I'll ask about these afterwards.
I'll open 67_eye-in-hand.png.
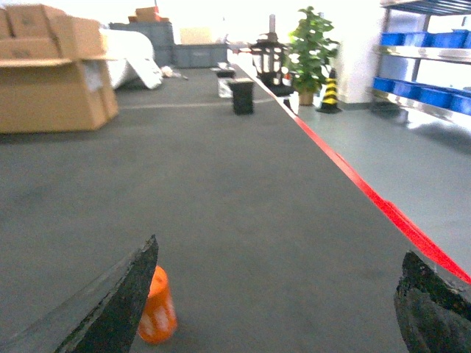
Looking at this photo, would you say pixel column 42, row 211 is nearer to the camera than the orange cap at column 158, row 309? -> no
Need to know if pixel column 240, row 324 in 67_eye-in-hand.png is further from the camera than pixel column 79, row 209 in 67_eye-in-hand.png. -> no
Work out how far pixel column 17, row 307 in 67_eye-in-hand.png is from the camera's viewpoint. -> 39.3 cm
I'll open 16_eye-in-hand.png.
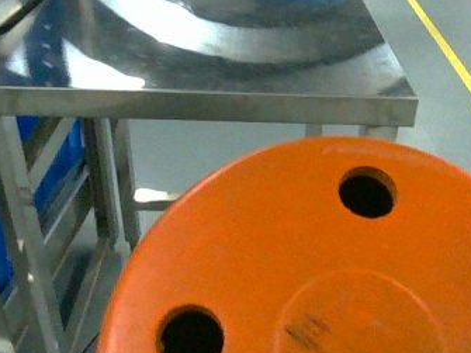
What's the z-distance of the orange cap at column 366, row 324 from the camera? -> 7.2 cm
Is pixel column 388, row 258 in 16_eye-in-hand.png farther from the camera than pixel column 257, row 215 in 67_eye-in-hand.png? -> no
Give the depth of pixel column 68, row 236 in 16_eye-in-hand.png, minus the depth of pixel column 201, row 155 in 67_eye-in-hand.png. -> 45.3 cm
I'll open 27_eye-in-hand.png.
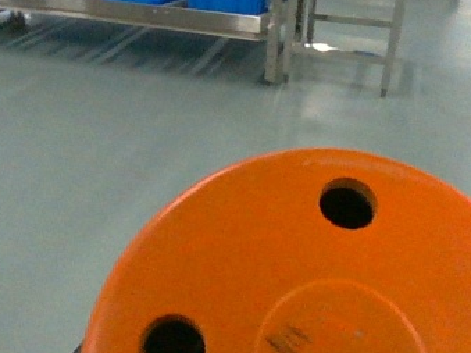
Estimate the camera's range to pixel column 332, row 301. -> 7.8 cm
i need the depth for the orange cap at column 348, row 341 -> 7.5 cm
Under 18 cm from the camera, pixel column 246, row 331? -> yes
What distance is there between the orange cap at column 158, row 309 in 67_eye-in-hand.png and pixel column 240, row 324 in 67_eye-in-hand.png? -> 10.7 cm
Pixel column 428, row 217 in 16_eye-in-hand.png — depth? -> 7.9 cm
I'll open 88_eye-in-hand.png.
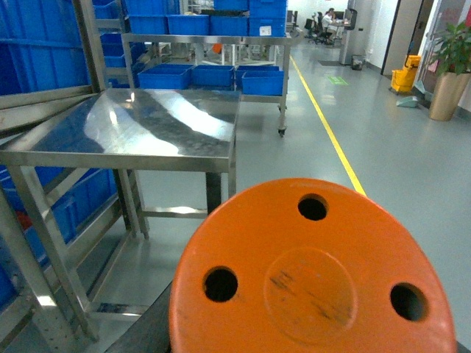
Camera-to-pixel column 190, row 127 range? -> 83.3 cm
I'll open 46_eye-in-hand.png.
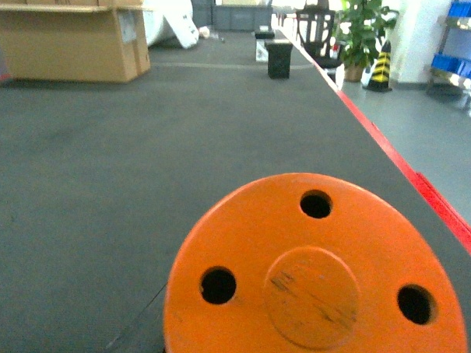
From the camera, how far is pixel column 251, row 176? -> 58.7 cm
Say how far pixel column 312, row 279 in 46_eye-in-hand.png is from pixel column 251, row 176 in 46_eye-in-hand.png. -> 51.5 cm
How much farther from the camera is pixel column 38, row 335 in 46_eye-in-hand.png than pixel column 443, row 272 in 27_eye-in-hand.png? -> 23.4 cm
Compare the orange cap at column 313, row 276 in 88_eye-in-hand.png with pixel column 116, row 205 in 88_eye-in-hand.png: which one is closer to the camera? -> the orange cap at column 313, row 276 in 88_eye-in-hand.png
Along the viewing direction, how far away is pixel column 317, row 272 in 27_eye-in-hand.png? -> 8.1 cm
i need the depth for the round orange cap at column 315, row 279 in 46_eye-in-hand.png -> 7.3 cm
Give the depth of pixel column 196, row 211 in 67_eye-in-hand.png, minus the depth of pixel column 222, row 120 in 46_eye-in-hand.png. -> -25.1 cm
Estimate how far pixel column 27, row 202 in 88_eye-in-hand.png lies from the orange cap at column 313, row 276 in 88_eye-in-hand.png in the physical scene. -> 87.5 cm
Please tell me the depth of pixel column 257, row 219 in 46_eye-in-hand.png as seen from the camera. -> 8.0 cm
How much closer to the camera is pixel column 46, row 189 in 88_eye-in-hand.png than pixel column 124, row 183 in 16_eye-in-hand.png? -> 63.1 cm
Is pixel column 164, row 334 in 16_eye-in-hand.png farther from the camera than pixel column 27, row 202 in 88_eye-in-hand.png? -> no
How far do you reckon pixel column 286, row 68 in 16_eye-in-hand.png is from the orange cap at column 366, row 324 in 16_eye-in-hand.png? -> 66.8 cm
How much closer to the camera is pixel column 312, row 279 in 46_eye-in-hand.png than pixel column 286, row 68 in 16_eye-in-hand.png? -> 64.7 cm
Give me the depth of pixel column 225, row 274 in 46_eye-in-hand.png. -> 7.7 cm
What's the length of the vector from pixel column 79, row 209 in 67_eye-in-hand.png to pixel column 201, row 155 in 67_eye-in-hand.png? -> 35.8 cm
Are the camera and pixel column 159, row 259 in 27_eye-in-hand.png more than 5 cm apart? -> yes
